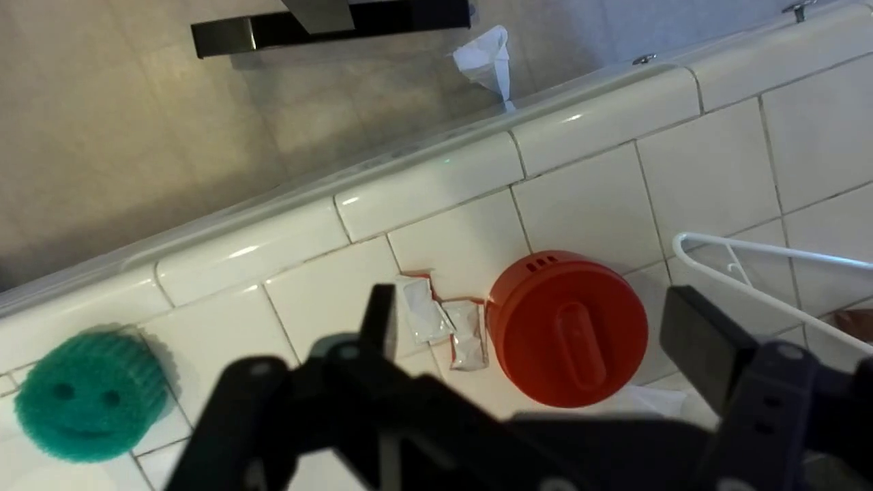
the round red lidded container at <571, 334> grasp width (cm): 12
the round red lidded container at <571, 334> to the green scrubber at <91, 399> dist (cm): 37
